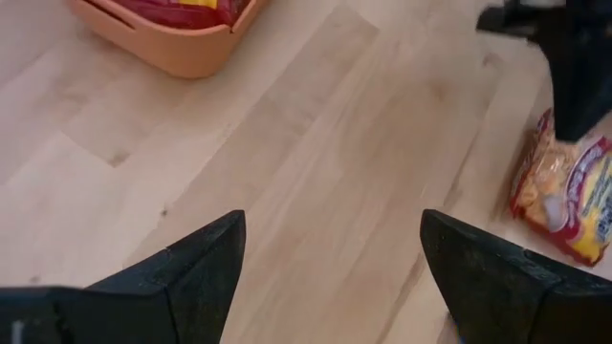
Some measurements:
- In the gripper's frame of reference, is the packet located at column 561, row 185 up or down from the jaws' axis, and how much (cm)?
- 5.1cm down.
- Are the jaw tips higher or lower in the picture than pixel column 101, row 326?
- Higher.
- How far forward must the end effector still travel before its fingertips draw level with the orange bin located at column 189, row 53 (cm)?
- 11.6cm.
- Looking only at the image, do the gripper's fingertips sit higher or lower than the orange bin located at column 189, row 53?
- Lower.
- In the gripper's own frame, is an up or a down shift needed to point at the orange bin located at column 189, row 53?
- Up.
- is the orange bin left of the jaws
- Yes.
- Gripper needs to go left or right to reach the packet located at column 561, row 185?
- Right.
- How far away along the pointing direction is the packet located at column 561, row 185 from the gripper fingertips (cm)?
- 16.8cm.
